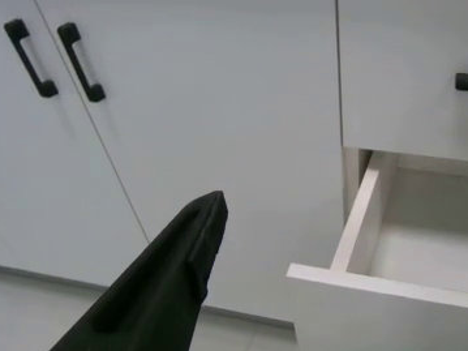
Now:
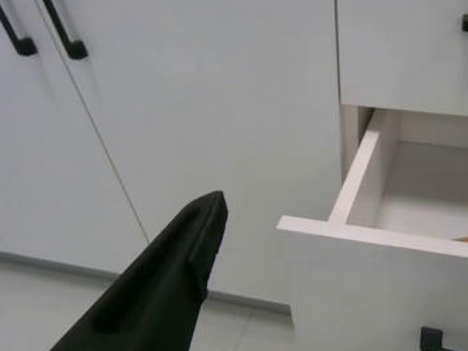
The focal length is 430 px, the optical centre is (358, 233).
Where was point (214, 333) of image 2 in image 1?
[219, 348]
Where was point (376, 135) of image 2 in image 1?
[376, 173]
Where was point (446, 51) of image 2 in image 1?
[441, 105]
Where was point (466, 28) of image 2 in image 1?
[458, 86]
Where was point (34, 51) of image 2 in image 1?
[55, 92]
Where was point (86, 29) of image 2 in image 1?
[105, 75]
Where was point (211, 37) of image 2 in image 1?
[223, 86]
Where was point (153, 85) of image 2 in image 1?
[167, 125]
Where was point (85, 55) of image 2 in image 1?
[103, 97]
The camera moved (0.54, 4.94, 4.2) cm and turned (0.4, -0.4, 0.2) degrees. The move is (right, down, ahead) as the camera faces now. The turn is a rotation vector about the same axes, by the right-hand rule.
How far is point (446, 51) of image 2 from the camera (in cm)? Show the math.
In image 1: (441, 105)
Lens distortion: small
With the camera's turn undone = (441, 105) rotated by (-0.4, 0.4, -0.2) degrees = (444, 108)
Disparity in y = 108 - 51 = 57 px
Pixels from centre = 108 - 233 = -125 px
Depth = (focal length * move down - pixels from centre * move ahead) / disparity = (430 * 4.94 - (-125) * 4.2) / 57 = (2124.2 - (-525)) / 57 = 2649.2 / 57 = 46.5 cm
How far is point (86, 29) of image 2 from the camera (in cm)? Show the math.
In image 1: (105, 75)
Lens distortion: small
With the camera's turn undone = (105, 75) rotated by (-0.4, 0.4, -0.2) degrees = (109, 80)
Disparity in y = 80 - 29 = 51 px
Pixels from centre = 80 - 233 = -153 px
Depth = (focal length * move down - pixels from centre * move ahead) / disparity = (430 * 4.94 - (-153) * 4.2) / 51 = (2124.2 - (-642.6)) / 51 = 2766.8 / 51 = 54.3 cm
